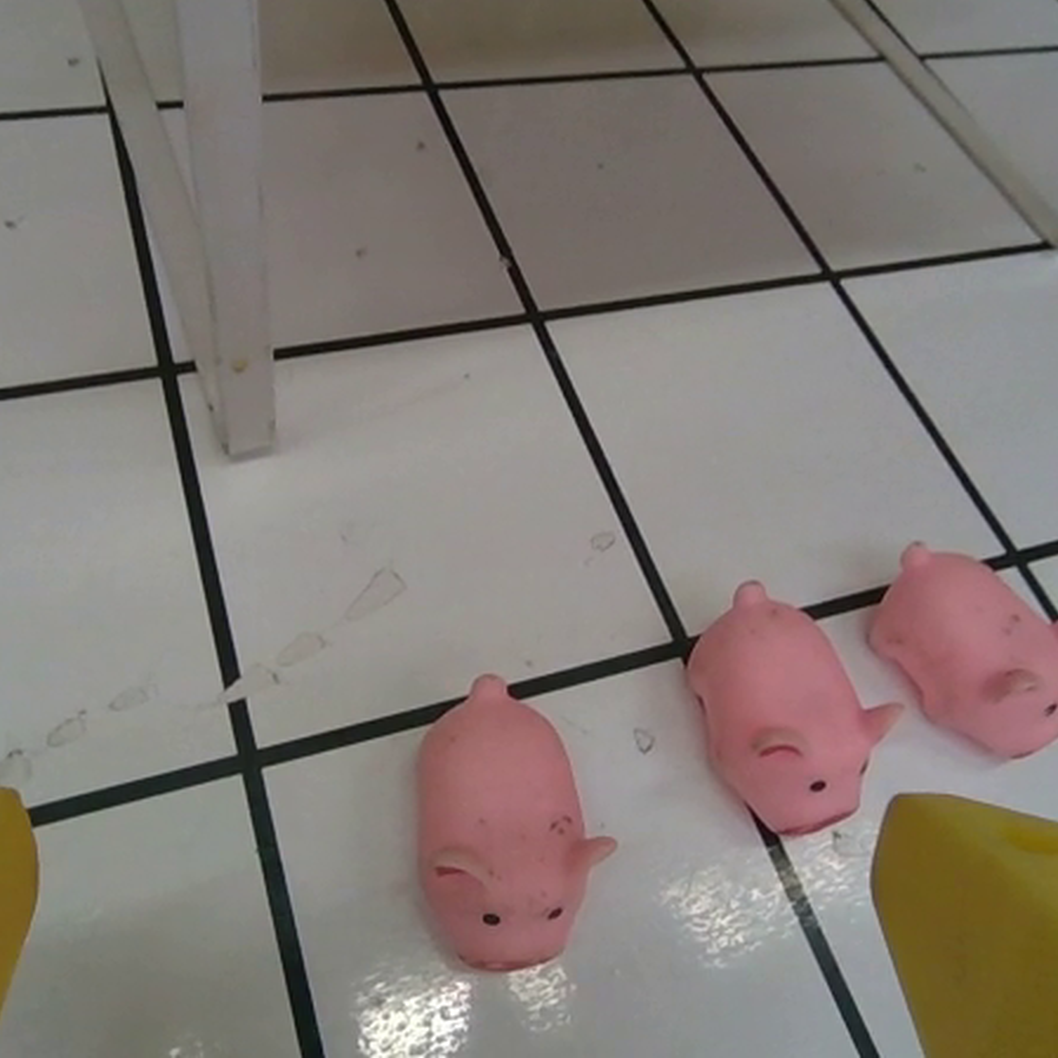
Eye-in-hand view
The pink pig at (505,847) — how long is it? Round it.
Probably 2 in.
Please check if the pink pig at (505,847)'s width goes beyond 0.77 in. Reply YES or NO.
YES.
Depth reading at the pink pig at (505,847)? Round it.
6 in from the camera.
